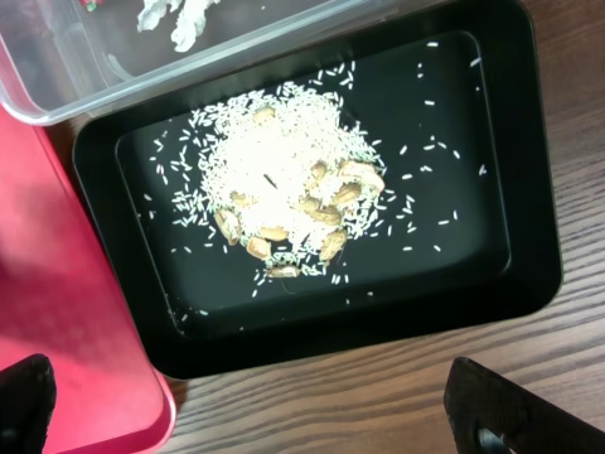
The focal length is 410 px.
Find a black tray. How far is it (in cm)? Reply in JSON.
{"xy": [425, 290], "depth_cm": 28.6}
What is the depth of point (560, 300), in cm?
27.7
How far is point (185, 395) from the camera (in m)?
0.33
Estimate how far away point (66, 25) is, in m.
0.27
